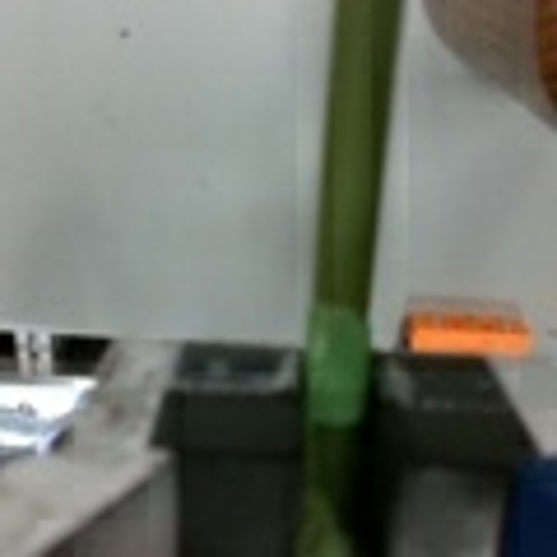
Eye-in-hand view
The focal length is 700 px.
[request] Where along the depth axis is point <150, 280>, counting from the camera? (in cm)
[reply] 34.2 cm
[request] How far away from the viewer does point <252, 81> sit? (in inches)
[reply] 11.7 in
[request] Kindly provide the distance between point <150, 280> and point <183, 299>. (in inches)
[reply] 0.7 in
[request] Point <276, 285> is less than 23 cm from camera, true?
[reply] Nope
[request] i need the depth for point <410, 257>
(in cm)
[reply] 33.8 cm
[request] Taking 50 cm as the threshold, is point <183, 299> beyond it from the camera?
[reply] Nope
